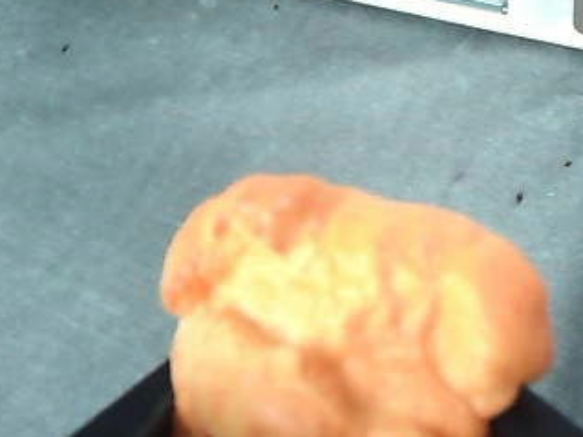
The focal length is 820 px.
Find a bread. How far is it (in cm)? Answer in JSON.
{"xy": [359, 328], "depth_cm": 9.8}
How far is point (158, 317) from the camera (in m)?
0.31
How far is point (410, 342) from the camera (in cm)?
9.8
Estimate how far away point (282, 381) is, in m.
0.10
